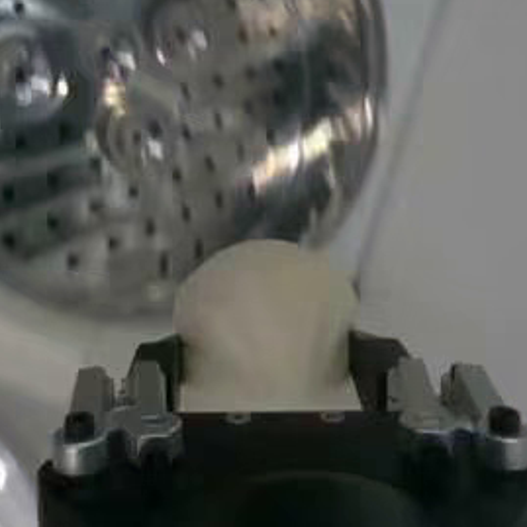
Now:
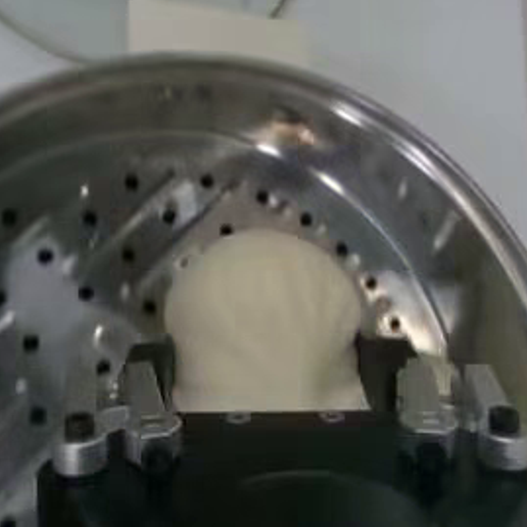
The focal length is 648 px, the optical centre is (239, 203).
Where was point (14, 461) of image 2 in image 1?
out of view
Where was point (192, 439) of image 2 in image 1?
on the gripper
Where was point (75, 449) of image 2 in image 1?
on the gripper
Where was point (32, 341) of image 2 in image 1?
out of view
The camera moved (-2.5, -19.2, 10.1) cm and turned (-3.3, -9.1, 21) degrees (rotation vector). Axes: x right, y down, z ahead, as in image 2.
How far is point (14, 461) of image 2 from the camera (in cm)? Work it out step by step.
Same point in image 1: out of view, so can't triangulate
Estimated depth ≈ 25.2 cm
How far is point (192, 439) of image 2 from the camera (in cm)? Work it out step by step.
Same point in image 1: it moves with the camera, so can't triangulate
Estimated depth ≈ 15.1 cm
